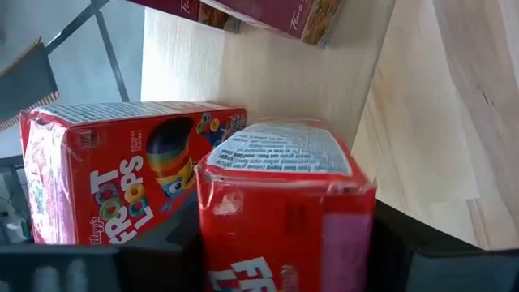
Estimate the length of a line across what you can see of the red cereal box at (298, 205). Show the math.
Actual size ≈ 4.1 cm
Endpoints: (199, 205), (374, 205)
Size in pixels = 374 − 199 = 175 px
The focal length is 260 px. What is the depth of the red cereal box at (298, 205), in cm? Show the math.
Depth = focal length × actual size ÷ size in pixels = 260 × 4.1 ÷ 175 = 6.1 cm
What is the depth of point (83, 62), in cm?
191.4
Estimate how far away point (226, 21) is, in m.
0.170
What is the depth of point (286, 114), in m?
0.180
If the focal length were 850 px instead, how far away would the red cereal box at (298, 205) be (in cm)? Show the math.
Depth = focal length × actual size ÷ size in pixels = 850 × 4.1 ÷ 175 = 19.9 cm
